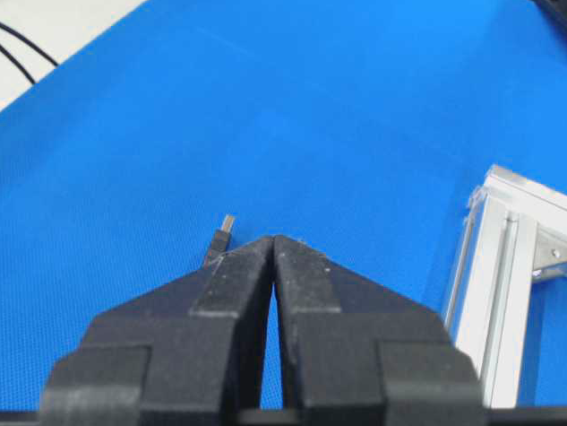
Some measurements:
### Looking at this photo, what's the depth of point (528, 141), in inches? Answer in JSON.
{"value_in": 15.4}

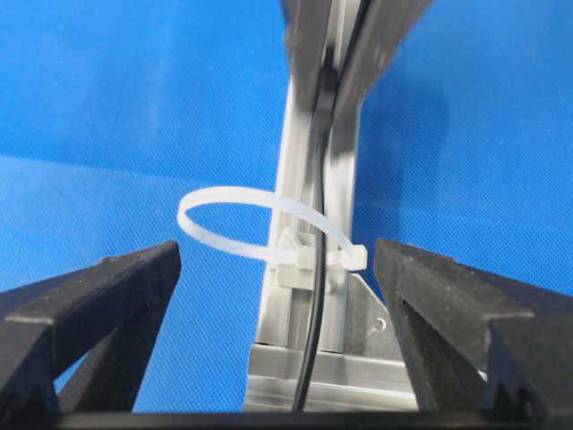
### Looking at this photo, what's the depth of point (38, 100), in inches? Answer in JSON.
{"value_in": 10.1}

